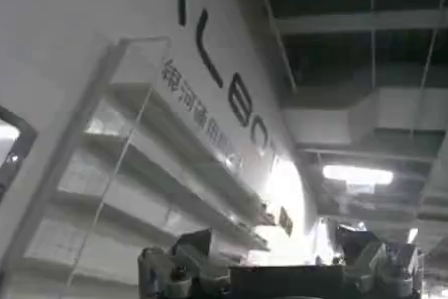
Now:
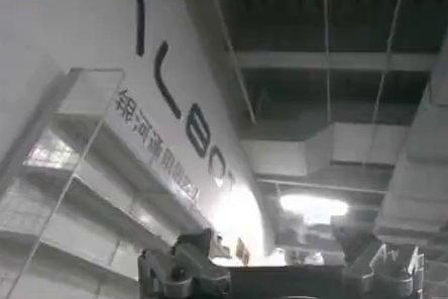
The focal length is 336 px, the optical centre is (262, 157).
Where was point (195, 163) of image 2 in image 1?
[238, 132]
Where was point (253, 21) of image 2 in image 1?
out of view
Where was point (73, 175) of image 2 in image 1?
[128, 143]
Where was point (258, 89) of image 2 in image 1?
[299, 56]
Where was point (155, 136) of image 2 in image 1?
[200, 106]
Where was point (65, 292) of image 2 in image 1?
[126, 251]
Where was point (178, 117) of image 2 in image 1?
[220, 87]
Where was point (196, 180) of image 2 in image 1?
[239, 149]
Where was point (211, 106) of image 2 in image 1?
[252, 75]
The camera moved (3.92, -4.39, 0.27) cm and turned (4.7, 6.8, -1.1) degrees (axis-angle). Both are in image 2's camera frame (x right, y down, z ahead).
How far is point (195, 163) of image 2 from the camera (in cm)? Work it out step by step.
In image 1: (238, 132)
Lens distortion: small
Corrected for the turn = (238, 132) rotated by (-4.7, -6.8, 1.1) degrees = (198, 159)
Shift in y = 159 − 163 = -4 px, too small to triangulate
Depth by eye ≈ 394.8 cm
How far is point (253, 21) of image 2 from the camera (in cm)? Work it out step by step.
In image 1: out of view, so can't triangulate
Depth by eye ≈ 462.3 cm
